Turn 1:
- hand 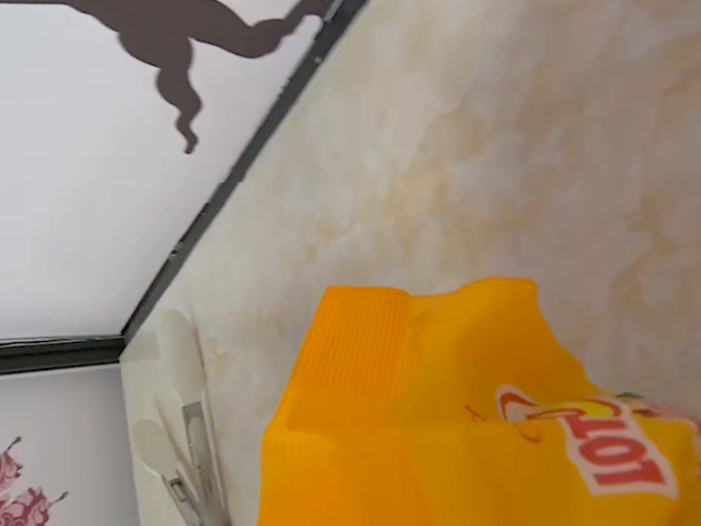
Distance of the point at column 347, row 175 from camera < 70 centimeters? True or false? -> true
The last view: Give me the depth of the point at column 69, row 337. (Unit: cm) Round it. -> 84 centimeters
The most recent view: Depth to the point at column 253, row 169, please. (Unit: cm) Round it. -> 47 centimeters
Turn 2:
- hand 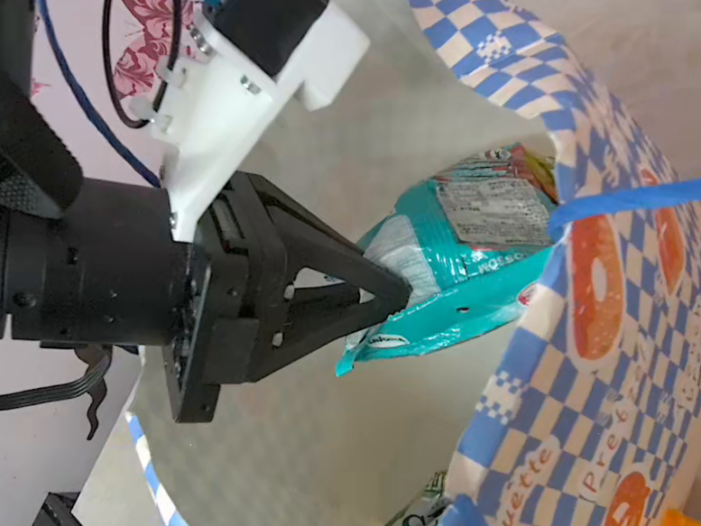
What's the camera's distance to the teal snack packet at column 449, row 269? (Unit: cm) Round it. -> 26 centimeters
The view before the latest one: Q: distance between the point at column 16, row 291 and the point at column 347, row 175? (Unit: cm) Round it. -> 51 centimeters
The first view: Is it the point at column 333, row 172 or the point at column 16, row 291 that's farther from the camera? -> the point at column 16, row 291
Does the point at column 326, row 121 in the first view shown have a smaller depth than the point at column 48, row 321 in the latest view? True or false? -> false
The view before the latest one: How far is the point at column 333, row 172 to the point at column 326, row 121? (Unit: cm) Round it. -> 3 centimeters
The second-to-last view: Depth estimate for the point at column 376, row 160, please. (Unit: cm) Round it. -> 34 centimeters
